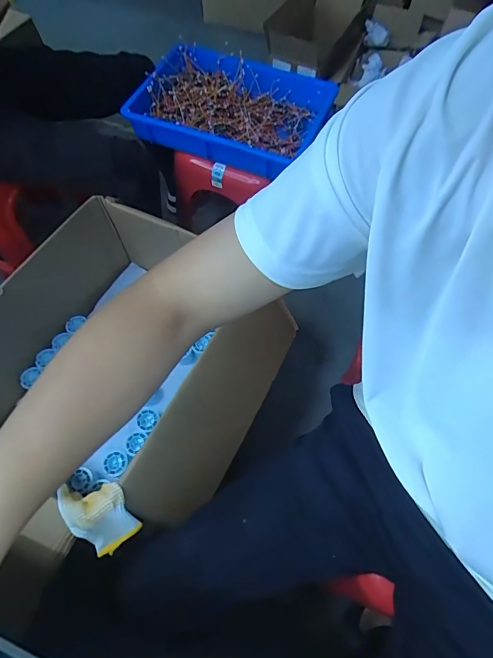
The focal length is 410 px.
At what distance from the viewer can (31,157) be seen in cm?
105.6

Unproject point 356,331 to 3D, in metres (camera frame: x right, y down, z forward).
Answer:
(0.323, 0.007, 1.202)

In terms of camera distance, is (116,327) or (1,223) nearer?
(116,327)

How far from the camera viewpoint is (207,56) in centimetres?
107.3

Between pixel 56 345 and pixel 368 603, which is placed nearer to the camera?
pixel 368 603

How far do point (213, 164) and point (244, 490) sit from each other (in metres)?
0.749

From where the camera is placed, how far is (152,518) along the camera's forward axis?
0.693m

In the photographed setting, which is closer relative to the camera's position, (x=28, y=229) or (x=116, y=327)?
(x=116, y=327)

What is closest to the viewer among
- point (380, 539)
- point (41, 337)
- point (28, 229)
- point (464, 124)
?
point (464, 124)

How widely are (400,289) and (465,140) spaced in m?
0.109

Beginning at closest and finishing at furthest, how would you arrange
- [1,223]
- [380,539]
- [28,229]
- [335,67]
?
1. [380,539]
2. [1,223]
3. [28,229]
4. [335,67]

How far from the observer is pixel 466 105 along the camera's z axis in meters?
0.223

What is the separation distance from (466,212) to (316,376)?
3.253 ft

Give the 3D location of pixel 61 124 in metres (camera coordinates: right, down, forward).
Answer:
(-0.502, -0.556, 1.114)

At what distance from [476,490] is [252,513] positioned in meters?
0.279

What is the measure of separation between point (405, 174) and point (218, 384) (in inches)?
23.30

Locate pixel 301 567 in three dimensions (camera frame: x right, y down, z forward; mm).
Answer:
(70, 299, 513)

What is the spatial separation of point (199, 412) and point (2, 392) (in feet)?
1.720

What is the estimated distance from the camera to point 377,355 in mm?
365

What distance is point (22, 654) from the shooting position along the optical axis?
1.109ft

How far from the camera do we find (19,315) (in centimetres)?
93.1

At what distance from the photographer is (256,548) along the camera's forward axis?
1.700 ft

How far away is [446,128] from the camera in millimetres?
229
